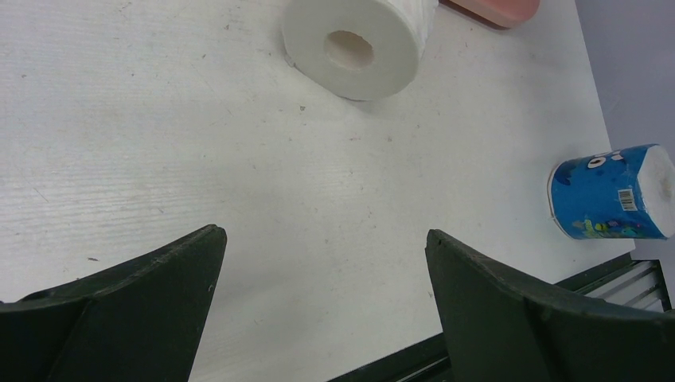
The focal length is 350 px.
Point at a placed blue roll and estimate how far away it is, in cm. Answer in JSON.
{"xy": [610, 187], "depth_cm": 39.4}
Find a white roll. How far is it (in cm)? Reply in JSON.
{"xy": [355, 40], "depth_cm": 25.6}
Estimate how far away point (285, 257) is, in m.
0.27
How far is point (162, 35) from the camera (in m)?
0.25
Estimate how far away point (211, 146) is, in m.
0.25
